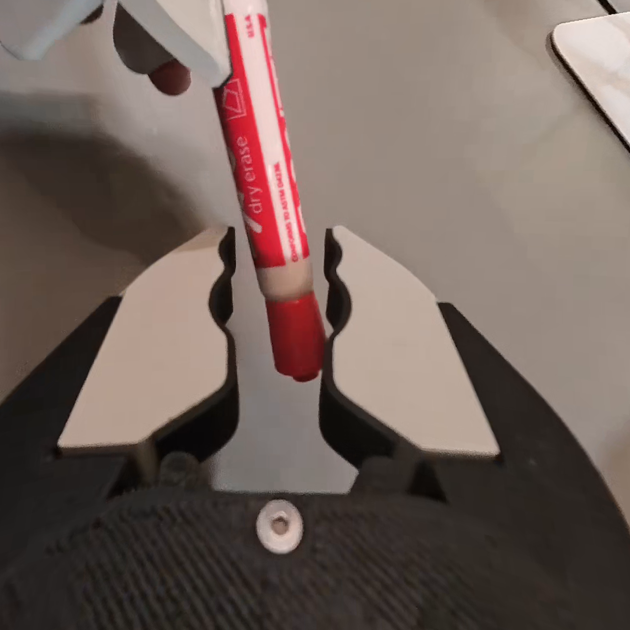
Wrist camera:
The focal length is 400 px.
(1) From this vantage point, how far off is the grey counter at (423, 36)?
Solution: The estimated depth of the grey counter at (423, 36) from the camera is 27.6cm.
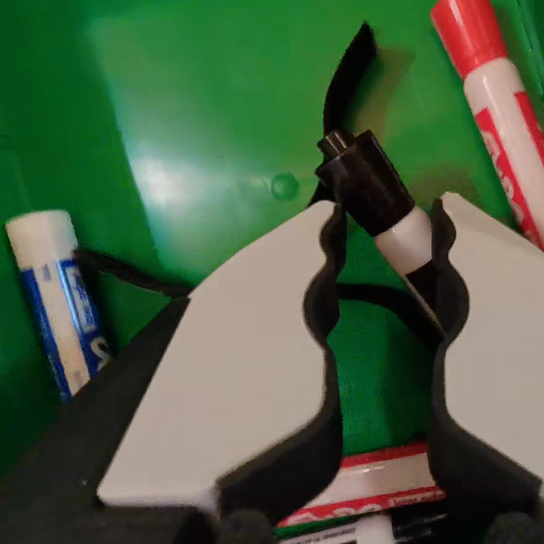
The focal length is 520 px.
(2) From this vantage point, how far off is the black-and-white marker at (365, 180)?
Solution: The estimated depth of the black-and-white marker at (365, 180) from the camera is 12.7cm.
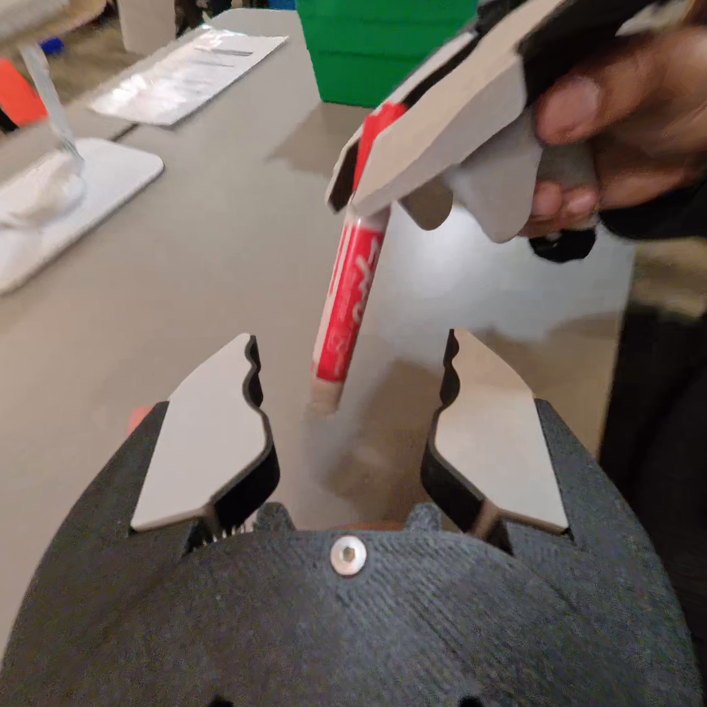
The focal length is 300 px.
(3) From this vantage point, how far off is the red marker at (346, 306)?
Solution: The estimated depth of the red marker at (346, 306) from the camera is 11.8cm.
